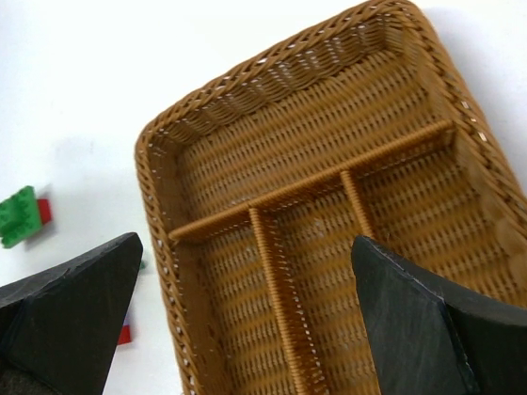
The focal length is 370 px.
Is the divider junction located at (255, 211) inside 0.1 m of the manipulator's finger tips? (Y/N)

N

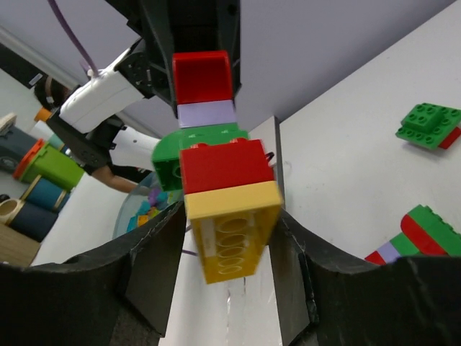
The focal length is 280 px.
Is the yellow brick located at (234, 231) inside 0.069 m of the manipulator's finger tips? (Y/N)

Y

